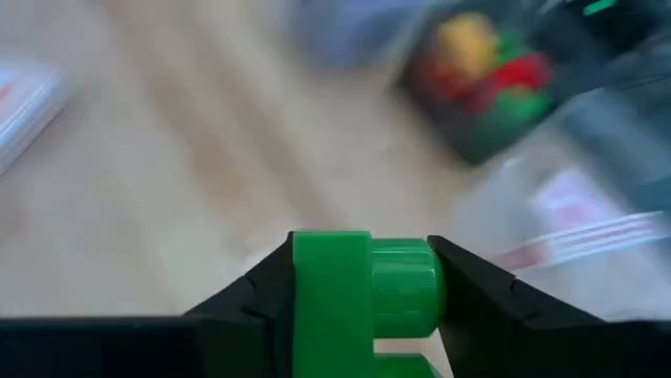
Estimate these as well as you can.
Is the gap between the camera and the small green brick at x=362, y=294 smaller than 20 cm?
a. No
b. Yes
b
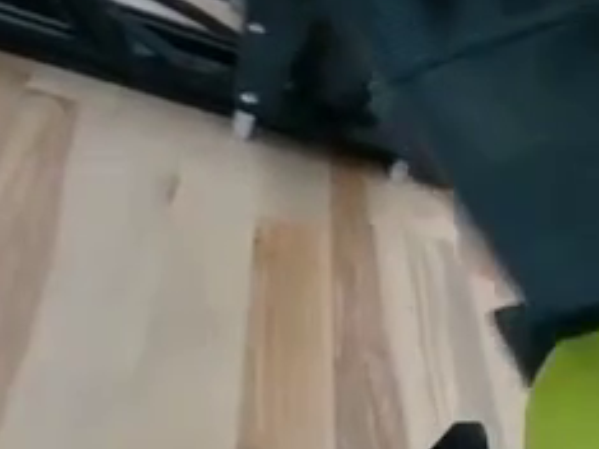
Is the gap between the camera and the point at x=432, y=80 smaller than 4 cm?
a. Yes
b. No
b
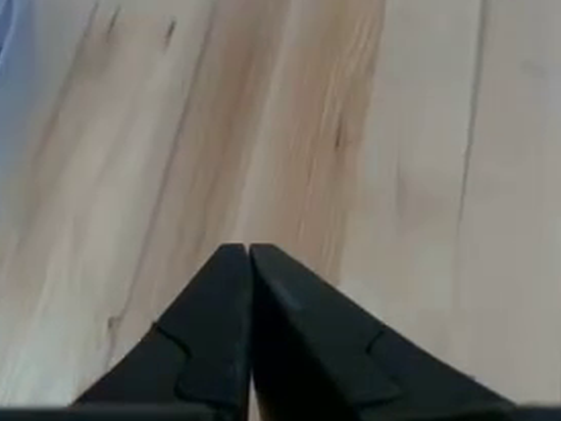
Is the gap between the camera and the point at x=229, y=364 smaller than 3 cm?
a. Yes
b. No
b
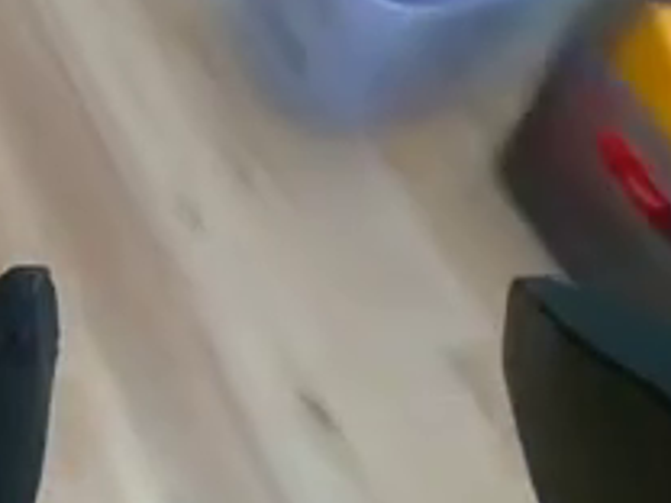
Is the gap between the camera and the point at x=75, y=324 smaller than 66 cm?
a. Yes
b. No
a
